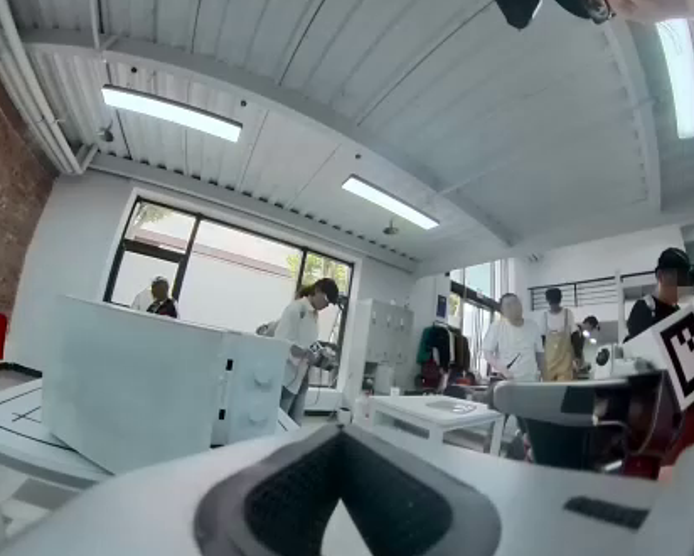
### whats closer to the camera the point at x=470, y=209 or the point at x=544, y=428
the point at x=544, y=428

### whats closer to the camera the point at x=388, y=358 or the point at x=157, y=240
the point at x=157, y=240

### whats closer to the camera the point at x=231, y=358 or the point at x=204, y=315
the point at x=231, y=358

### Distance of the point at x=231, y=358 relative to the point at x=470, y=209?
2.98 meters

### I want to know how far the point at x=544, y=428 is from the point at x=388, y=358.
3.77 meters

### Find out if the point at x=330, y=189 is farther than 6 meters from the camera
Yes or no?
no

